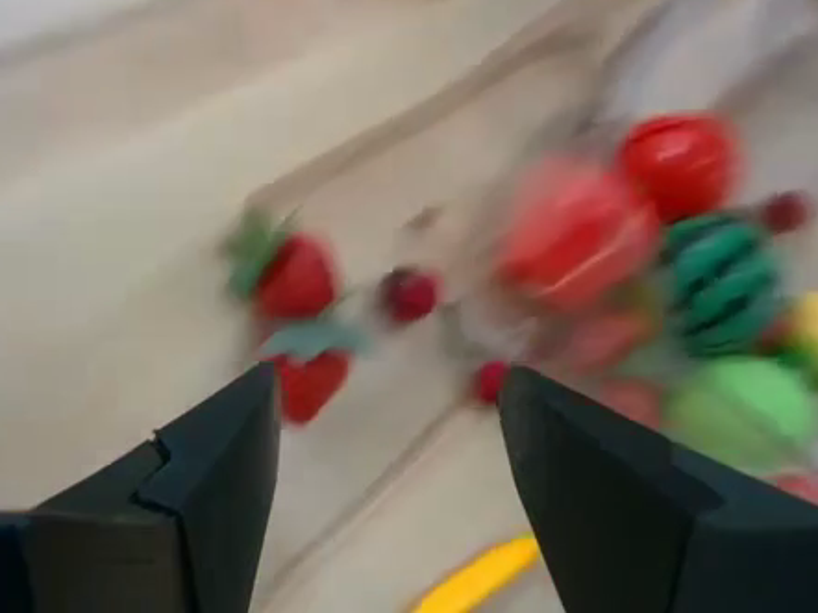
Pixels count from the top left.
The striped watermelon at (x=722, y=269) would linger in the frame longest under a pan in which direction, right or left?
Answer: Right.
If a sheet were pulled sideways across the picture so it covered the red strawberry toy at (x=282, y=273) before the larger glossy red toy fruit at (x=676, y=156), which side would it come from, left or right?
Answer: Left.
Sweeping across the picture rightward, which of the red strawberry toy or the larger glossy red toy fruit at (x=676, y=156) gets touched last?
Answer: The larger glossy red toy fruit.
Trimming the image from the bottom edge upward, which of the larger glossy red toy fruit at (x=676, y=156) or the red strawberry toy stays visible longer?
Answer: The larger glossy red toy fruit.
